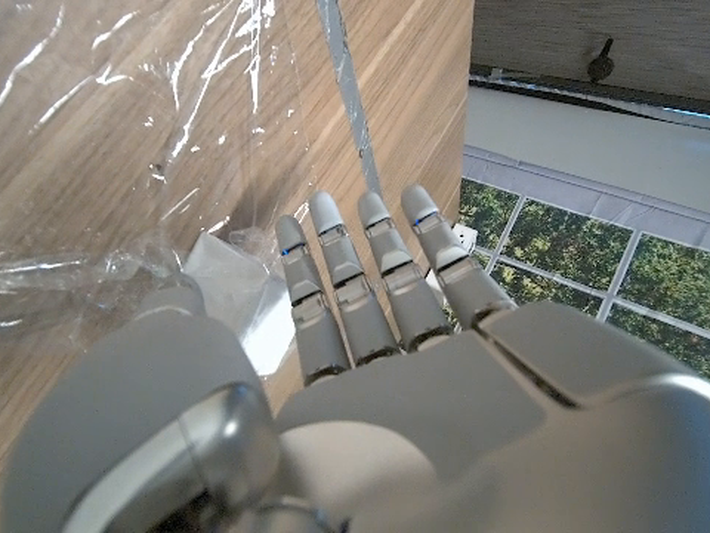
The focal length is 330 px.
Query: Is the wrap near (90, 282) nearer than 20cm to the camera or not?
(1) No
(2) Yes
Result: 2
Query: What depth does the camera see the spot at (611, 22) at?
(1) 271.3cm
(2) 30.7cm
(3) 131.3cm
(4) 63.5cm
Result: 3
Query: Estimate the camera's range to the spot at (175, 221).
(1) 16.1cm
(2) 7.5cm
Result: 1
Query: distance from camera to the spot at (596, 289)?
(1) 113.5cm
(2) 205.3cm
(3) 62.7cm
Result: 3
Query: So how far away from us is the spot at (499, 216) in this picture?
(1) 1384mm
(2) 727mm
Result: 2
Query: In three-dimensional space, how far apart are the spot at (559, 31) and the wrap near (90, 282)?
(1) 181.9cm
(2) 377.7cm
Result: 1
